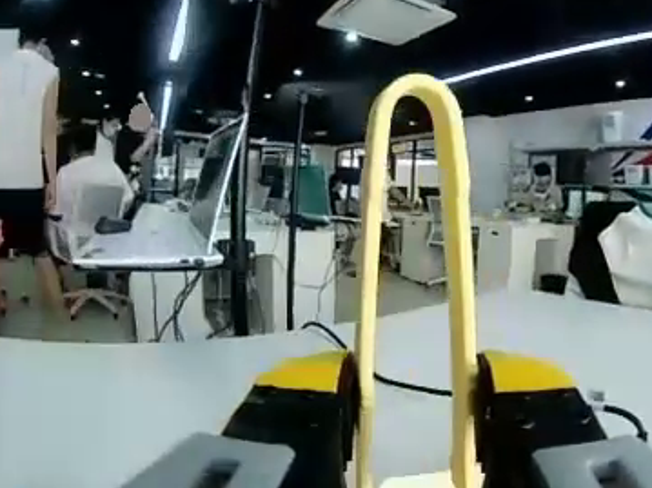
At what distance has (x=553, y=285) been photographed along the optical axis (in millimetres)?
3115

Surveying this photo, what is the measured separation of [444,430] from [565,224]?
12.239ft

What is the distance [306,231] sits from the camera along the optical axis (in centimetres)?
199.2

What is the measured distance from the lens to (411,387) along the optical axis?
0.426 meters

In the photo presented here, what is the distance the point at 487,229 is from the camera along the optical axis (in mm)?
3186

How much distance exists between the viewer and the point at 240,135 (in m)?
0.603

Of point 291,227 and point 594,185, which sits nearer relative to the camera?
point 291,227

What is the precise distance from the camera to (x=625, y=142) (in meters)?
3.516

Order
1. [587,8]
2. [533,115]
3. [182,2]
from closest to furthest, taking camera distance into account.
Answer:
1. [587,8]
2. [182,2]
3. [533,115]

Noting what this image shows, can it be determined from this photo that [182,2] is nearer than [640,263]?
No

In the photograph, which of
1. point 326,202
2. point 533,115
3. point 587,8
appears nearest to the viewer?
point 326,202

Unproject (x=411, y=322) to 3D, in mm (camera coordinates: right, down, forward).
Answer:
(155, 150, 701)

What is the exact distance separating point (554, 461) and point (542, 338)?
0.628 meters

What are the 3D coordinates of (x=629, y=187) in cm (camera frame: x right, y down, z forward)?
(362.3, -56.3, 351.9)

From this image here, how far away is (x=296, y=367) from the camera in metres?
0.102

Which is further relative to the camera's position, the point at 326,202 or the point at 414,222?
the point at 414,222

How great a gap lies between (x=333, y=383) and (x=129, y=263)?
1.878 ft

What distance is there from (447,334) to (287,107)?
1633mm

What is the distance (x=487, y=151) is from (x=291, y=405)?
5767mm

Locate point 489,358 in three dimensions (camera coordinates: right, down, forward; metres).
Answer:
(0.045, 0.034, 0.099)

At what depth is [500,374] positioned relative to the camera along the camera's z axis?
0.089 meters

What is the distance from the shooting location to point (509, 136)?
4902mm

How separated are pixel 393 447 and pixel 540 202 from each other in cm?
427.5
